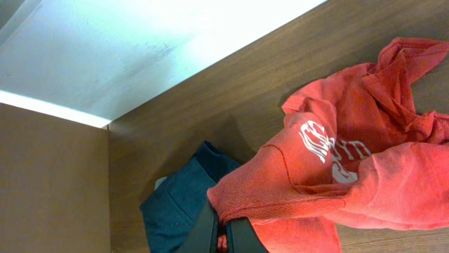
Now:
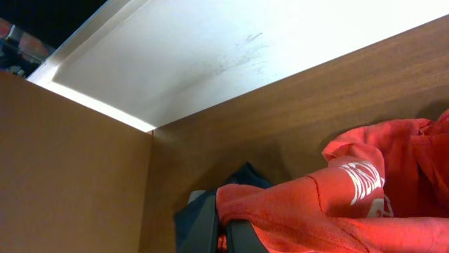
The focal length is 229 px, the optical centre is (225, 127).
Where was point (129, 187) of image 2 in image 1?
[90, 187]
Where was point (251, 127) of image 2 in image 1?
[207, 106]
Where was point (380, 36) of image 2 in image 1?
[317, 0]
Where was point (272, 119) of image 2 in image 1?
[226, 95]
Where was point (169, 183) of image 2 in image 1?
[132, 175]
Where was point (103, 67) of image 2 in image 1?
[31, 59]
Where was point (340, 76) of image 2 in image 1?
[285, 43]
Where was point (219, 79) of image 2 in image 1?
[167, 60]
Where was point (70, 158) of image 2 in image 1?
[11, 166]
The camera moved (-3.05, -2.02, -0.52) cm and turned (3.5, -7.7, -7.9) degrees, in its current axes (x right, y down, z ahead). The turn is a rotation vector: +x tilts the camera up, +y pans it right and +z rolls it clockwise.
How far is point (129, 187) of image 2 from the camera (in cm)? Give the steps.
Match in image 1: (90, 187)
Lens distortion: small
Without the rotation = (90, 187) rotated by (-3.5, 7.7, 7.9) degrees = (120, 181)
Disparity in x = 120 - 129 = -9 px, too small to triangulate
Estimated depth ≈ 72.1 cm
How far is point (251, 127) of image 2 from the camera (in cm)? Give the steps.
Match in image 1: (207, 106)
Lens distortion: small
Without the rotation = (207, 106) rotated by (-3.5, 7.7, 7.9) degrees = (240, 120)
Disparity in x = 240 - 251 = -11 px
Pixels from centre = 240 - 225 = 15 px
Depth = (focal length * move right - pixels from centre * move ahead) / disparity = (229 * (-3.05) - 15 * (-0.52)) / (-11) = (-698.45 - (-7.8)) / (-11) = -690.65 / (-11) = 62.8 cm
